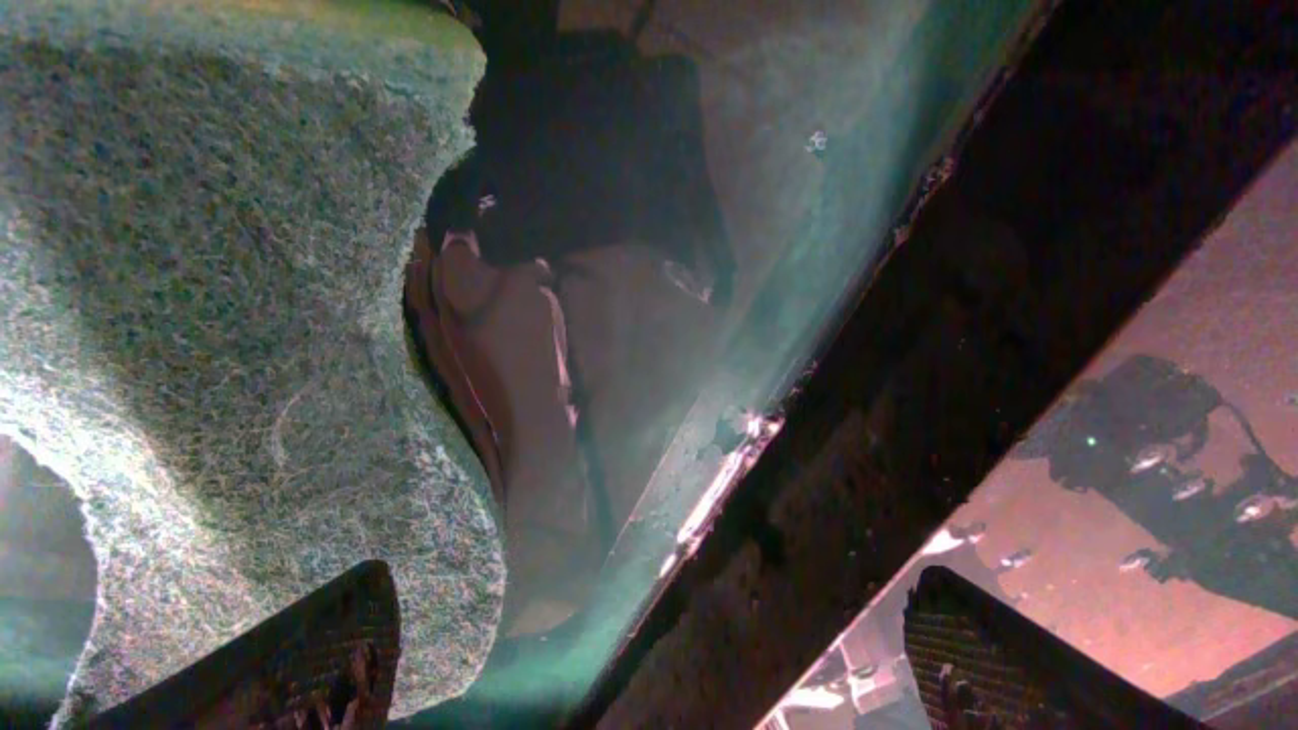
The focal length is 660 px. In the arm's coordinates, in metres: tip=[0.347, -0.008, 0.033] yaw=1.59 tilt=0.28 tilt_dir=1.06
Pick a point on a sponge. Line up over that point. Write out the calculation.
Sponge: at (203, 305)
Going straight down, the gripper lands at: (590, 414)
Error right in the image ≈ -0.057 m
Error up in the image ≈ 0.034 m
Image right, in the arm's axes = (cos(yaw), sin(yaw)) = (cos(1.59), sin(1.59)) = (-0.019, 1.000)
Image up, in the arm's axes = (-sin(yaw), cos(yaw)) = (-1.000, -0.019)
Move = error right * image right + error up * image up = -0.057 * (-0.019, 1.000) + 0.034 * (-1.000, -0.019) = (-0.033, -0.058) m
Goal = tip + move = (0.347, -0.008) + (-0.033, -0.058) = (0.314, -0.066) m
Distance to move = sqrt((-0.033)^2 + (-0.058)^2) = 0.067 m
Lined up before moving (within 0.02 m)? 0.067 >= 0.02, so no
